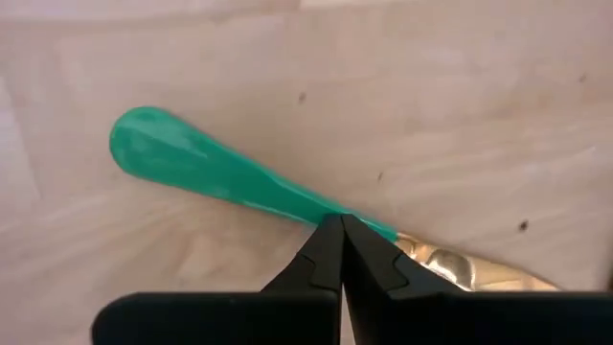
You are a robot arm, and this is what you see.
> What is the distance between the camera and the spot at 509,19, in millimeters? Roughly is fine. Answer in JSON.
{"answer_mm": 119}
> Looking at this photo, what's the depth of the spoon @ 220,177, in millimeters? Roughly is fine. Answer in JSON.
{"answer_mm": 105}
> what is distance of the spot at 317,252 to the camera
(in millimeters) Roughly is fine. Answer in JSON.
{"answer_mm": 75}
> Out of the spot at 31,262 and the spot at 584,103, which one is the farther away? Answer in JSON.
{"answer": "spot at 584,103"}
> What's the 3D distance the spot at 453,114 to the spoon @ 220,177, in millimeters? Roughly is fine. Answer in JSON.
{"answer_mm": 92}
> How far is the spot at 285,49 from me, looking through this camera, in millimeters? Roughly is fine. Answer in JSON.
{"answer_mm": 106}
